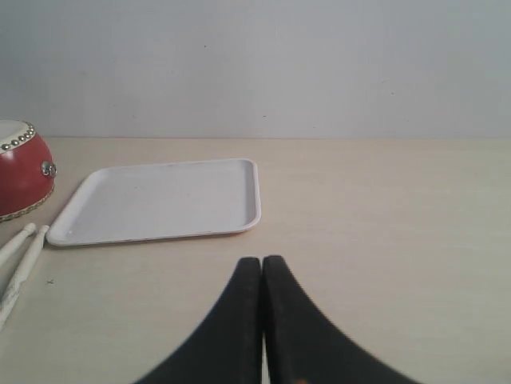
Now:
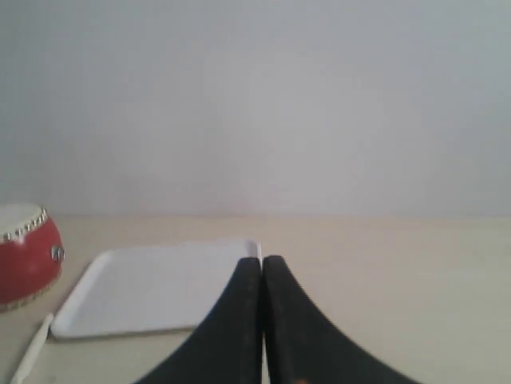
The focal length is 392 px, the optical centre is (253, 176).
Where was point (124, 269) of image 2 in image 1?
[119, 185]
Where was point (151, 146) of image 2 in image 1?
[141, 61]
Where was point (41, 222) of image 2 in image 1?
[29, 138]
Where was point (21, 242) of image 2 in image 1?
[9, 156]
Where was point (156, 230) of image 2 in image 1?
[150, 149]
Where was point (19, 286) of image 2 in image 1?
[12, 198]
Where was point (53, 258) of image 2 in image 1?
[45, 174]
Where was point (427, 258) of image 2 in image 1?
[422, 177]
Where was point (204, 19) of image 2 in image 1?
out of view
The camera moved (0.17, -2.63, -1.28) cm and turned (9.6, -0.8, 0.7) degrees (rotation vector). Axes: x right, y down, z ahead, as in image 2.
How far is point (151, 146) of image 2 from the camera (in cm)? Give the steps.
In image 1: (141, 61)
Lens distortion: small
Without the rotation = (141, 61) rotated by (-9.6, 0.8, -0.7) degrees = (150, 131)
Parallax in y = 131 - 146 = -15 px
Pixels from centre = 131 - 176 = -45 px
Depth = (focal length * move down - pixels from centre * move ahead) / parallax = (392 * (-2.63) - (-45) * (-1.28)) / (-15) = (-1030.96 - 57.6) / (-15) = -1088.56 / (-15) = 72.6 cm
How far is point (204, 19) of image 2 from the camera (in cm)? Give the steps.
In image 1: out of view, so can't triangulate
Depth: about 63.3 cm
